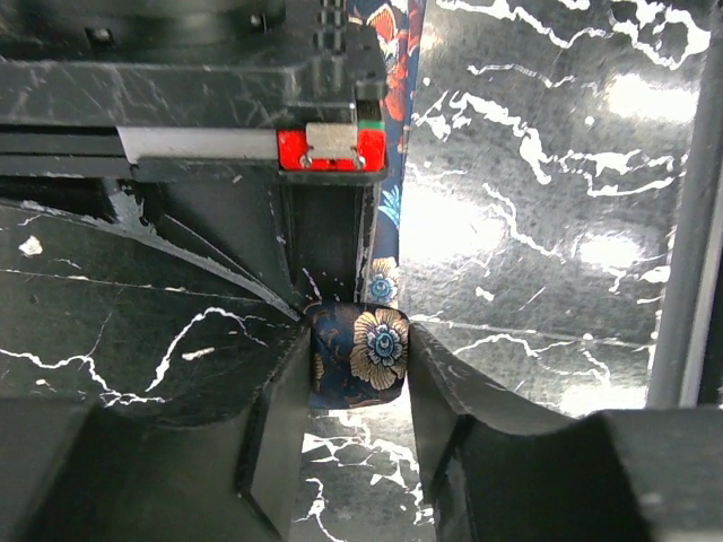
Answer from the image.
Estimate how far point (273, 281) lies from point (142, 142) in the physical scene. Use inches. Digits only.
2.4

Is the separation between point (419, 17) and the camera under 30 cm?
yes

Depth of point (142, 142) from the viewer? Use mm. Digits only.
80

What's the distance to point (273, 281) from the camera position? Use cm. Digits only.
13.4

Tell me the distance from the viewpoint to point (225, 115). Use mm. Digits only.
75

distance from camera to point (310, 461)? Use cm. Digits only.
17.2

